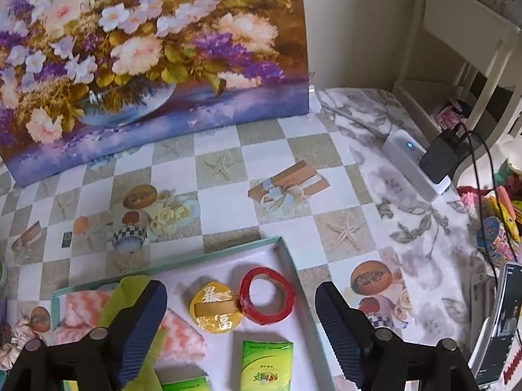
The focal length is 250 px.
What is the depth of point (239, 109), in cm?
34.9
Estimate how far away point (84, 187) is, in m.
0.346
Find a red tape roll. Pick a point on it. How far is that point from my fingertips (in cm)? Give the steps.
Where the fingertips would meet: at (240, 285), depth ≈ 12.9 cm
Red tape roll: at (250, 312), depth ≈ 21.6 cm
Ahead = object depth - fingertip depth = 21.6 - 12.9 = 8.7 cm
Right of the fingertips ≈ 1.0 cm
Down from the fingertips ≈ 5.1 cm
Distance = √(ahead² + right² + down²) = √(8.7² + 1.0² + 5.1²) = 10.1 cm
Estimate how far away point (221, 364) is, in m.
0.217
